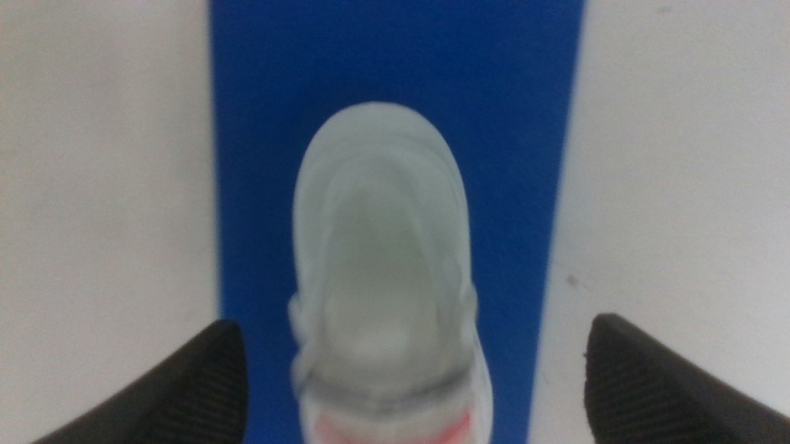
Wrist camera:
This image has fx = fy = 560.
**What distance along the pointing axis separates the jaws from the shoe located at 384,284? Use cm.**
4.1 centimetres

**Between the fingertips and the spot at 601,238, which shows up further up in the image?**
the spot at 601,238

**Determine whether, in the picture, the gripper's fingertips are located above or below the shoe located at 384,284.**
below

